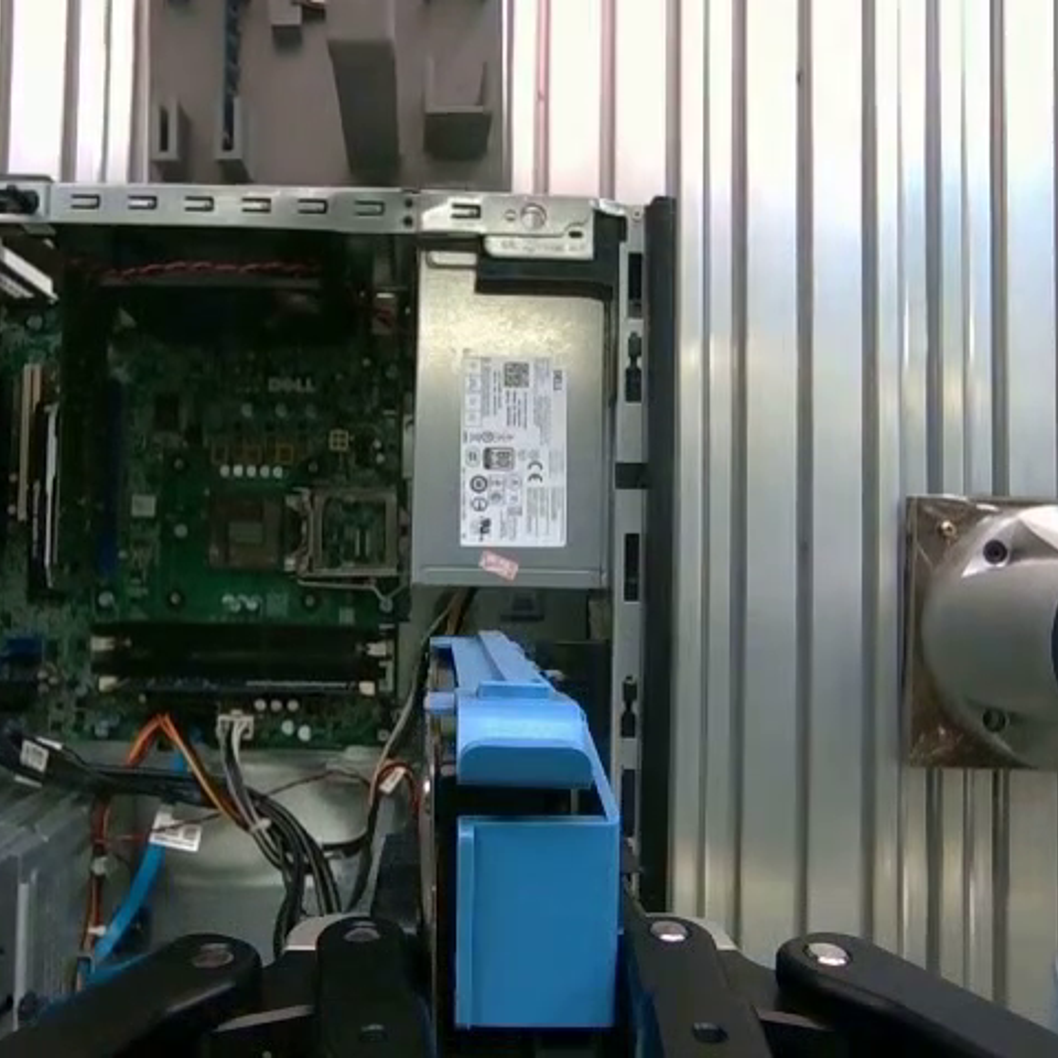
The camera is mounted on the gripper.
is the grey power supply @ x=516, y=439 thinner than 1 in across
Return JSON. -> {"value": false}
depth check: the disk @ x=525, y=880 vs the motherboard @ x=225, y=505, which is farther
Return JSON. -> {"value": "motherboard"}
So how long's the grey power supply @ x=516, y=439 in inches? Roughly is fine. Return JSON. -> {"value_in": 5}
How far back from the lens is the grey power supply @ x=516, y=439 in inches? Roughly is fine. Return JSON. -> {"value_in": 14}
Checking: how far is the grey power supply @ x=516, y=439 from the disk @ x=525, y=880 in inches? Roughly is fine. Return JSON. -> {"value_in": 10}
